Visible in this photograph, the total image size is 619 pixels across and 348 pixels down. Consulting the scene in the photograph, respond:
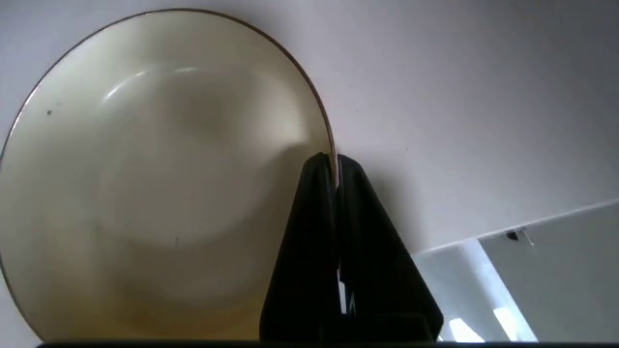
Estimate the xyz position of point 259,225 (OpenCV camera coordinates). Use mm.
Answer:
(-25, 27, 158)

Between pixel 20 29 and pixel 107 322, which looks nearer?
pixel 107 322

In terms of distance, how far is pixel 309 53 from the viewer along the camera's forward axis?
16.8 centimetres

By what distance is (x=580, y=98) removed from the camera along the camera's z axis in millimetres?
138

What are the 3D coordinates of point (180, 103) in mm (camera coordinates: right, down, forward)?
(-68, -36, 166)

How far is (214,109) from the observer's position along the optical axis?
6.44 inches

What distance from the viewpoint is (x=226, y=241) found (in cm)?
16.0

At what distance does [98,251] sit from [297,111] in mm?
124

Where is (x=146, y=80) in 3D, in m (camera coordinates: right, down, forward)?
(-0.086, -0.049, 0.166)

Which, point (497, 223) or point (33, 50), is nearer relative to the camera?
point (497, 223)

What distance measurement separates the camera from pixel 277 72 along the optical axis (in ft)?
0.492

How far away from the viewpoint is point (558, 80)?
5.55 inches

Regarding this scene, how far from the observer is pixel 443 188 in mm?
144

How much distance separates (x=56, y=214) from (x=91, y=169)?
0.087 feet

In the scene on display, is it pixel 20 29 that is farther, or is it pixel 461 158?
pixel 20 29

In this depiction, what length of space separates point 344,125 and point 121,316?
5.52 inches

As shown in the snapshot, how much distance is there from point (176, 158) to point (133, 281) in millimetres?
66

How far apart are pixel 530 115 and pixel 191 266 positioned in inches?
6.89

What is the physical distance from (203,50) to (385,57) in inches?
3.57

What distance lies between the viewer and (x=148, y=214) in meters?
0.164

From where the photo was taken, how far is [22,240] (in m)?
0.142
